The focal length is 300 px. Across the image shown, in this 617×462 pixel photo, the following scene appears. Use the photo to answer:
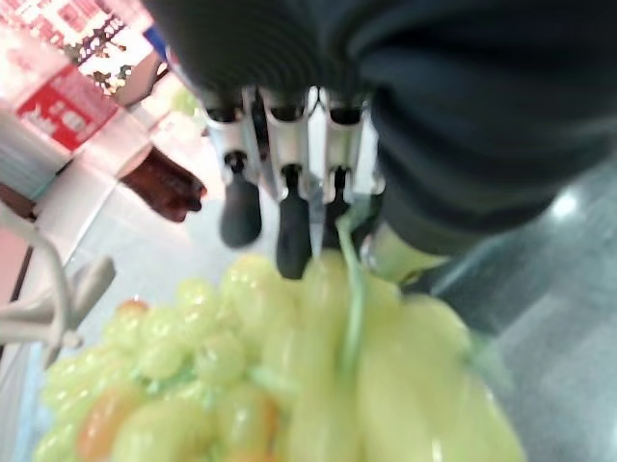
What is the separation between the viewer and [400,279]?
4.25 inches

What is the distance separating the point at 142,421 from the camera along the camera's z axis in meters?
0.108

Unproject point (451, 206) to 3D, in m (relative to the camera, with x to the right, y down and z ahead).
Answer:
(0.030, -0.009, 0.066)

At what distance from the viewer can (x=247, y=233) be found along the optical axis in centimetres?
11.9

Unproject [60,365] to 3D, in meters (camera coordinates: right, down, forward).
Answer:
(-0.130, 0.059, 0.150)

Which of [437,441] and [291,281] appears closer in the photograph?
[437,441]

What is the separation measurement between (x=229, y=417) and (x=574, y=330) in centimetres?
13.8

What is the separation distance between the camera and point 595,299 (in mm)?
123

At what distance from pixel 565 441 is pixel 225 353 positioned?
0.425 feet

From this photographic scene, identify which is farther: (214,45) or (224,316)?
(224,316)

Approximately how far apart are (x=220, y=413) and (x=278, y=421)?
0.90 inches

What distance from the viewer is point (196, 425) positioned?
10.6 centimetres

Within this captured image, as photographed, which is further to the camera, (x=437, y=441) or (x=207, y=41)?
(x=437, y=441)

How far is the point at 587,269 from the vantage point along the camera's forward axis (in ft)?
0.426

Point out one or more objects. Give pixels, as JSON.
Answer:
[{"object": "grapes", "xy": [288, 385]}]

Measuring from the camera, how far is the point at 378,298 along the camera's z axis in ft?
0.380

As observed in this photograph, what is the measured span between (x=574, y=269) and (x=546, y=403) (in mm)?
60

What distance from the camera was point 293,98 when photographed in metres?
0.097
